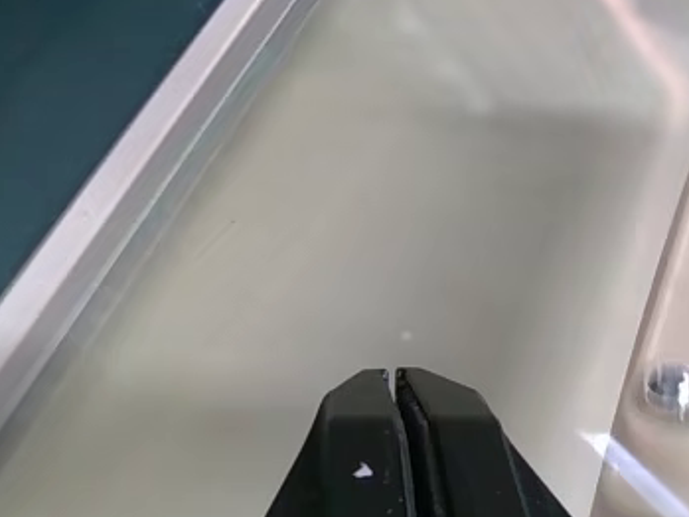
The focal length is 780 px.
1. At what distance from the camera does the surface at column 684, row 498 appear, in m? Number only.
0.17
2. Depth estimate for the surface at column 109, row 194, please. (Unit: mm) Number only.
178
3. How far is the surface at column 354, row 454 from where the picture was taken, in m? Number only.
0.07
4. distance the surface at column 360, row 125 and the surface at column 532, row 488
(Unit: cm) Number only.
17
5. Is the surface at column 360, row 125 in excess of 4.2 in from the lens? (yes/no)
yes
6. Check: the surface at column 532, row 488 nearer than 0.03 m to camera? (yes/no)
no
